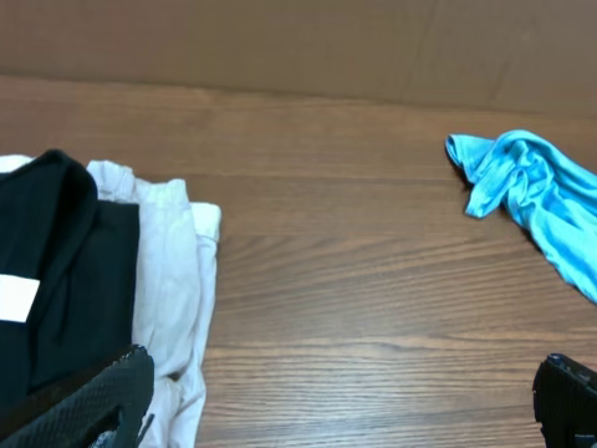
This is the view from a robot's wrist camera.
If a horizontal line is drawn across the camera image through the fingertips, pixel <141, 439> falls below it.
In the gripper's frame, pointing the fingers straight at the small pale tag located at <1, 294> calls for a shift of 20.4 centimetres left and 6.9 centimetres down.
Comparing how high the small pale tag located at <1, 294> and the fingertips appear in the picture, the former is higher.
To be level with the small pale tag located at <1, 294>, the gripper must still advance 12.3 centimetres.
